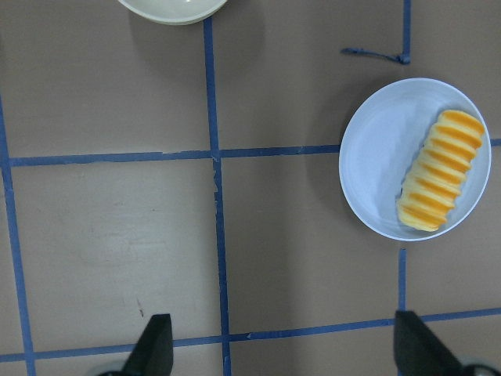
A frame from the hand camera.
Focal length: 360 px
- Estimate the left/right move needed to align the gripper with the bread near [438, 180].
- 209 mm to the right
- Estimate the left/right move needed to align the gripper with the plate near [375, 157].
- 143 mm to the right
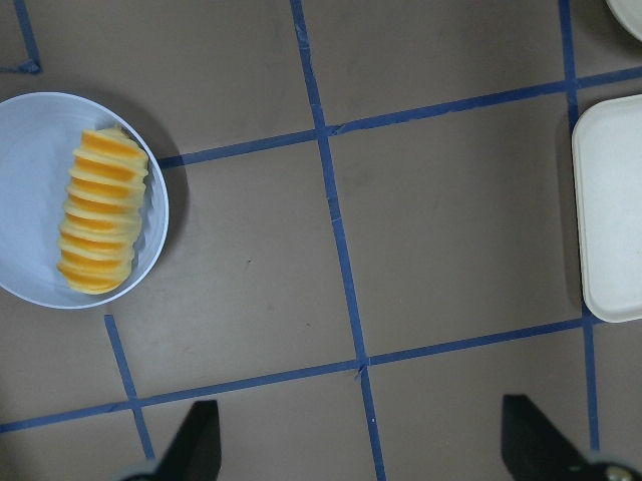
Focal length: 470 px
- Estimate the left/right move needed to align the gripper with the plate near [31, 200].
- 295 mm to the left
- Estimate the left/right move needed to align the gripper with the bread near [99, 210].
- 210 mm to the left
